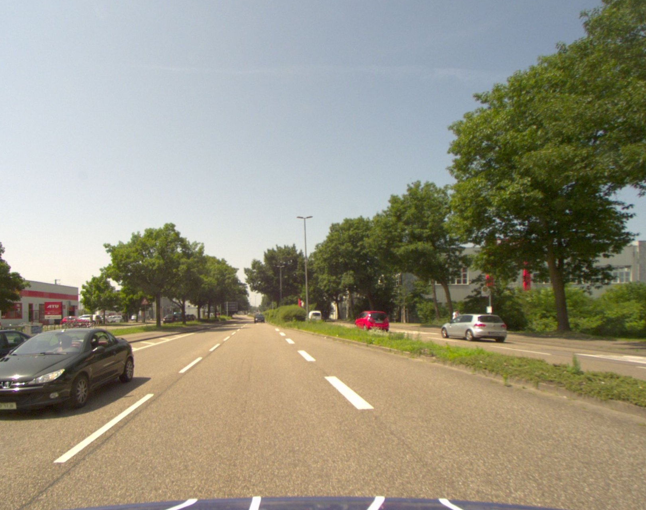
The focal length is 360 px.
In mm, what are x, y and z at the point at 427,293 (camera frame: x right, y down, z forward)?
(14797, 6035, 57174)

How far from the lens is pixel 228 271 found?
5636 centimetres

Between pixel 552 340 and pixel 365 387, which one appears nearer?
pixel 365 387

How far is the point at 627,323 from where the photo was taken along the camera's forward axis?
34521 millimetres

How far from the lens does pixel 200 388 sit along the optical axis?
7.65 m

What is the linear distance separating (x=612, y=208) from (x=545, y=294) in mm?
19896

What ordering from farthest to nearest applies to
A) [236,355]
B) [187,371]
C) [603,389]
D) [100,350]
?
[236,355]
[187,371]
[100,350]
[603,389]

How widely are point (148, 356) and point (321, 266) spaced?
50.3 m

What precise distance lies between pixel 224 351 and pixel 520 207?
1977cm

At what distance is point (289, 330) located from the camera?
3024 centimetres

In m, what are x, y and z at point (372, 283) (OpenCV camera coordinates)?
(7.08, 4.71, 58.48)

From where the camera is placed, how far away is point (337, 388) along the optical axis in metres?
7.67

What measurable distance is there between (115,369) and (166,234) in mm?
30647

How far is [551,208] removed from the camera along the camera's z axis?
68.9 feet

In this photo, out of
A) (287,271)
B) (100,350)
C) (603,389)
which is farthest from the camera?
(287,271)

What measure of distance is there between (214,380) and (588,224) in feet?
82.9

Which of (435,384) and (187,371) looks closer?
(435,384)

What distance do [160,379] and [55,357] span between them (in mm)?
2678

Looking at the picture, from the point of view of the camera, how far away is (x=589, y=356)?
15168 mm

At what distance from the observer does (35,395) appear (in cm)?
463

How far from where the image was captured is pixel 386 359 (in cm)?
1200

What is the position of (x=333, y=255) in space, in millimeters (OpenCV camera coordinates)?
(980, 362, 56164)

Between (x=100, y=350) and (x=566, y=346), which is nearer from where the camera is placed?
(x=100, y=350)
